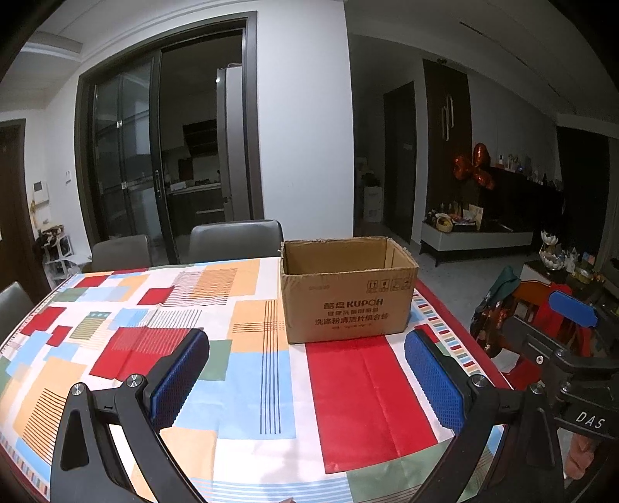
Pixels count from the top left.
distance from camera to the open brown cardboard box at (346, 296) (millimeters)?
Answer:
382 millimeters
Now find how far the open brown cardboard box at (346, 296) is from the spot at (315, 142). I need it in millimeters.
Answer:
1241 millimeters
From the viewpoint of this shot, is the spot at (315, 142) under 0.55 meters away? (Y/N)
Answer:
N
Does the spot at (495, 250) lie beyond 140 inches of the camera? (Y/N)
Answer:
N
